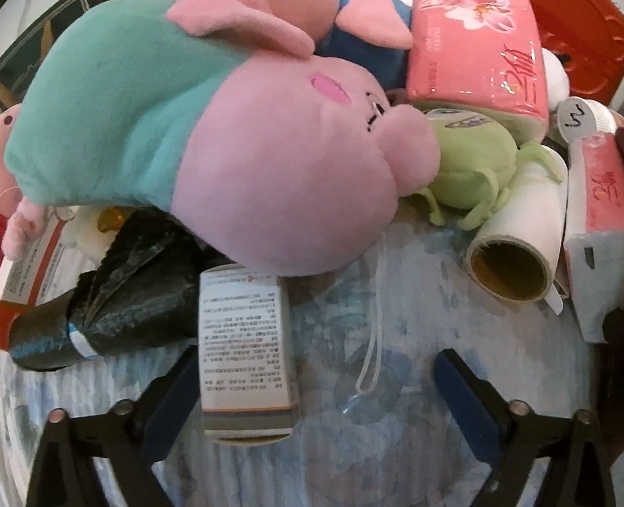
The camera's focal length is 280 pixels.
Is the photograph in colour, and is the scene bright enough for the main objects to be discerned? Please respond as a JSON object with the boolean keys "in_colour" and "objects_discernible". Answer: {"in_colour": true, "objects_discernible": true}
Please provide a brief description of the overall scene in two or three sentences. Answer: A cluttered collection of household items rests on a surface with a mottled blue, grey and white appearance. Soft toys, packs with pink packaging, a cardboard roll, a black plastic roll and a small printed box are gathered together. Two dark gripper fingers extend into the view from the lower edge.
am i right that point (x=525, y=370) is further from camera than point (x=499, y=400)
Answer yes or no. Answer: Yes.
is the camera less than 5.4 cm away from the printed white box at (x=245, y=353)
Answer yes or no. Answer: No.
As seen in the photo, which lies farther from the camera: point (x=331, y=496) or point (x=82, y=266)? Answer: Point (x=82, y=266).
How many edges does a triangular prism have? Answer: Nine edges
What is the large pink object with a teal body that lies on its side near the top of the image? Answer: A plush toy
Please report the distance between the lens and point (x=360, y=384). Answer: 11 cm.
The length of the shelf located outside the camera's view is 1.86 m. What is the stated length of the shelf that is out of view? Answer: The stated length of the shelf is 1.86 m.
